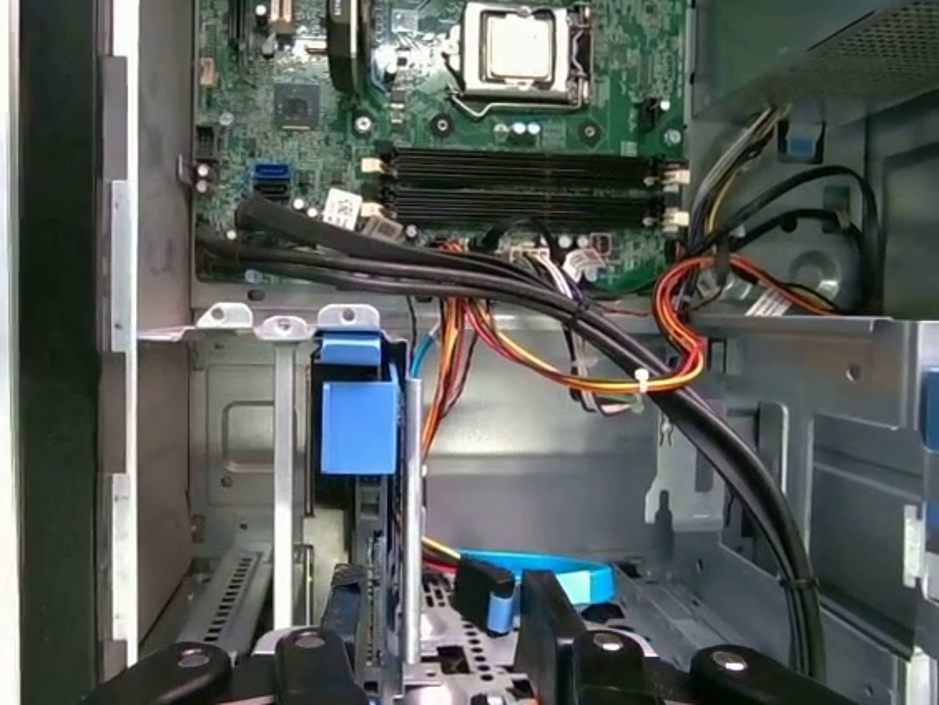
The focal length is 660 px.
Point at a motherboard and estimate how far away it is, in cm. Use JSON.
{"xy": [416, 83], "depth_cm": 32.5}
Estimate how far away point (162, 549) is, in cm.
27.1
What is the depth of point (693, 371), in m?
0.26
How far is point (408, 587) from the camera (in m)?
0.20
